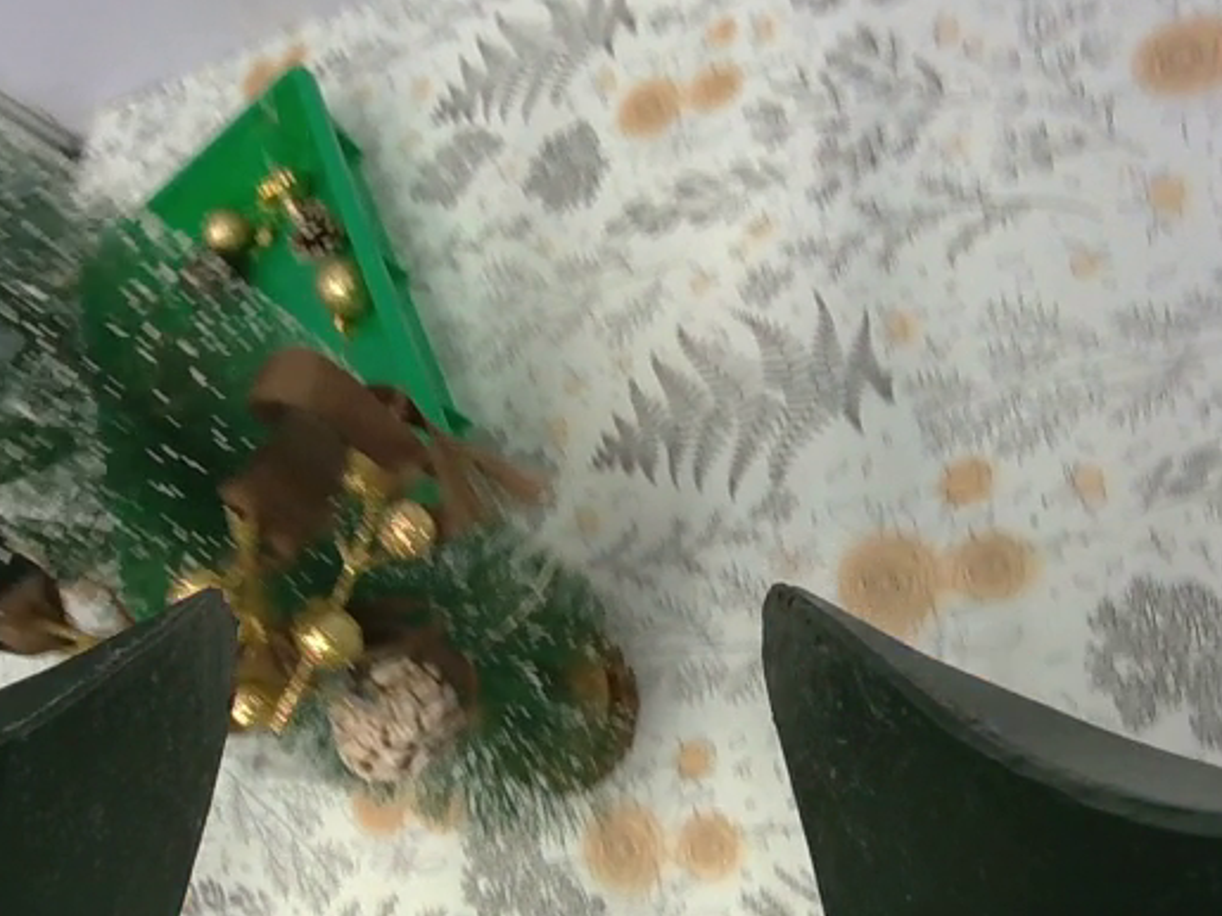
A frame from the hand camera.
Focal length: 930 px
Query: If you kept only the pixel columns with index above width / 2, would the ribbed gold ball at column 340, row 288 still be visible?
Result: no
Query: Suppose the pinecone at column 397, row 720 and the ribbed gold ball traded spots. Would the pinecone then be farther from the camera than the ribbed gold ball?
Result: yes
